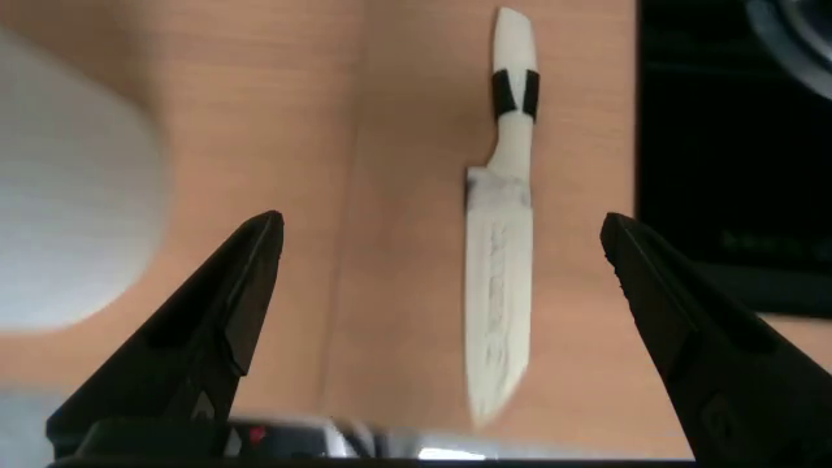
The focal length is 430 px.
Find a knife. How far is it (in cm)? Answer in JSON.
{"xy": [498, 200], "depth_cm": 29.1}
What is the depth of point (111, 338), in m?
0.30
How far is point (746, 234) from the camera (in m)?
0.30
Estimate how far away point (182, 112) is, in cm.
32.3
